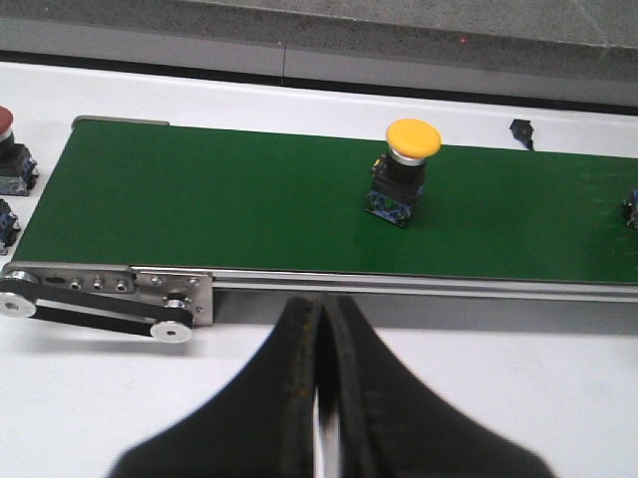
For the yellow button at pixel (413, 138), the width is 3.7 centimeters.
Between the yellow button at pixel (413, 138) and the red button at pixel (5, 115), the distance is 32.5 centimeters.
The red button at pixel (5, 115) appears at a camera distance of 39.7 centimeters.
